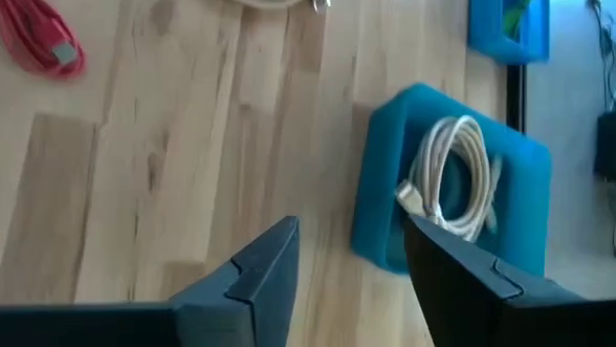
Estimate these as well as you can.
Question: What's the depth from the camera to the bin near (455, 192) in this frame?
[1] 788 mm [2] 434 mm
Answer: 2

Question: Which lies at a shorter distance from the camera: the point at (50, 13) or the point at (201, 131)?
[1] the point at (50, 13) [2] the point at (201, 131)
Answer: 1

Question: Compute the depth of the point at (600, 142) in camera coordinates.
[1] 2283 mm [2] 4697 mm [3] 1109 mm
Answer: 1

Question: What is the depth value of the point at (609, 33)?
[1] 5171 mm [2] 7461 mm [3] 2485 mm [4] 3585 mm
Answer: 3

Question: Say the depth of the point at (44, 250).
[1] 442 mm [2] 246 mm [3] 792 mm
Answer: 2

